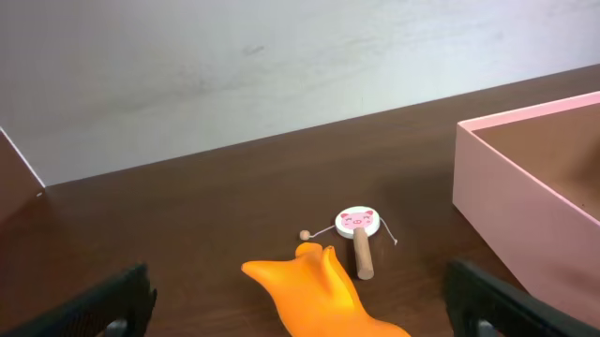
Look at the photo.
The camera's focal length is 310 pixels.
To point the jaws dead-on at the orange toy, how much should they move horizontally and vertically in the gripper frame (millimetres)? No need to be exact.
5 to the right, then 103 down
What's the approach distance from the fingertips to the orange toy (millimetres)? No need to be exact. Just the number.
93
